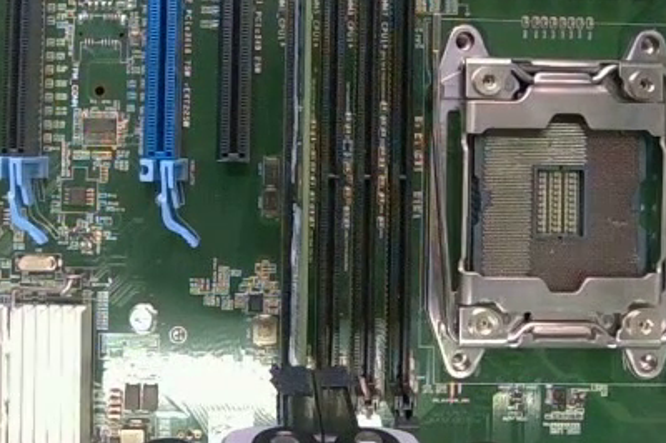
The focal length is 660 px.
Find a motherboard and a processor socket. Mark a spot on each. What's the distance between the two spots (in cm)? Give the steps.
Motherboard: pixel (193, 70), depth ~ 19.4 cm
Processor socket: pixel (560, 195), depth ~ 19.3 cm
Offset in the image plane ~ 11.4 cm
Depth offset = 19.4 - 19.3 = 0.1 cm
Total distance = sqrt(offset in the image plane**2 + depth offset**2) = sqrt(11.4**2 + 0.1**2) = 11.4 cm
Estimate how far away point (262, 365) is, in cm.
19.3
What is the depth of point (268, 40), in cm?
19.5
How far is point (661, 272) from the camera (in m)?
0.192
